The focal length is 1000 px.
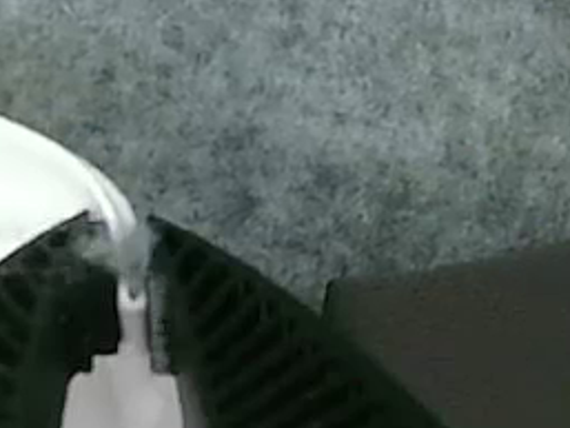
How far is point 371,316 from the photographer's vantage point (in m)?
0.155

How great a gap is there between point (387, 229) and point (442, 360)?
0.075 ft

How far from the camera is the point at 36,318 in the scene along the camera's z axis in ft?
0.366

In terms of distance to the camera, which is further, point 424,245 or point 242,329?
point 424,245

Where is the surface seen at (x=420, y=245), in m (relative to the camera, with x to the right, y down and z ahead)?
(0.022, 0.005, 0.168)

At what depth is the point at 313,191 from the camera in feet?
0.537

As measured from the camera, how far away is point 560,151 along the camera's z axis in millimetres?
175

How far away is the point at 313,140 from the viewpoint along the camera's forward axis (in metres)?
0.164

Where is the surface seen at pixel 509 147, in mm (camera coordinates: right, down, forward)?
(37, -11, 172)

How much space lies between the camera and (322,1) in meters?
0.164

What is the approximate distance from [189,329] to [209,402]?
0.53 inches

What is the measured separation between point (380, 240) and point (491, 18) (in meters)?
0.042

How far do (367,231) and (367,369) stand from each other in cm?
6.1

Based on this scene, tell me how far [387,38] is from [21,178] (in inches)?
2.57

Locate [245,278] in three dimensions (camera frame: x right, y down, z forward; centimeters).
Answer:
(-0.5, 0.8, 12.4)

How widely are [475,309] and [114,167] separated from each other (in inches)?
2.33

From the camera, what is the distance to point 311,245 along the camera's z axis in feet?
0.537

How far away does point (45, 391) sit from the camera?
0.105 m

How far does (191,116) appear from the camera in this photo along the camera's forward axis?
15.8 cm

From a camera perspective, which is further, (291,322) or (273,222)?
(273,222)
